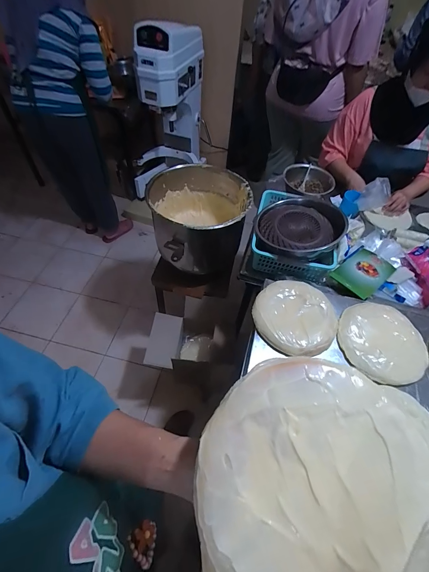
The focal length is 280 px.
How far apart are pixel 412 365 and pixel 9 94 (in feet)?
6.969

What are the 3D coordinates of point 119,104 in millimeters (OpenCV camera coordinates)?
(-488, -932, 1442)

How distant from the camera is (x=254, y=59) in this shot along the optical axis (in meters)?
1.521

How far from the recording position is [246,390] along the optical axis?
255mm

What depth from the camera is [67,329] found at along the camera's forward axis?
1.483 m

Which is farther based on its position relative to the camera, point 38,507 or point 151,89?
point 151,89

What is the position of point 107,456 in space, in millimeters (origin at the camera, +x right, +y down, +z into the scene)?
(-116, 185, 303)

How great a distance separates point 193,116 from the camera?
1629 millimetres

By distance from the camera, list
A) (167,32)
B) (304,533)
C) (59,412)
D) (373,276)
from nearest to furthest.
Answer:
(304,533), (59,412), (373,276), (167,32)

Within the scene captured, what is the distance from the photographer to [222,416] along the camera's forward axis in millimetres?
252

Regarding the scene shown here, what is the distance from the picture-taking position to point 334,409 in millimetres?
243

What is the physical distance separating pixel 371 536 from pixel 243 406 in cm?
12.8

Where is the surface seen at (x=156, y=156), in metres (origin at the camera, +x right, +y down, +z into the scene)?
(-0.372, -0.835, 1.812)

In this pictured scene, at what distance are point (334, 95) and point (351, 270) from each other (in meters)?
1.014

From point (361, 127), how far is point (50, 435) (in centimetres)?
130.4

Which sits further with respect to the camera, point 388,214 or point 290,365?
point 388,214

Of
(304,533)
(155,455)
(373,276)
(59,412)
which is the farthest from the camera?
(373,276)

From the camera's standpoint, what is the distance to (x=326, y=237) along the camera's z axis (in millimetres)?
802

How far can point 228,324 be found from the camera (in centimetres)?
114.4

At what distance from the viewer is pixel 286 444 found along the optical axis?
0.236 m

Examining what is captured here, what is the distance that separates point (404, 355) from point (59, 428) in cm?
67.4

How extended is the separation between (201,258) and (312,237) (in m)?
0.411

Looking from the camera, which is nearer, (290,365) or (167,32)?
(290,365)
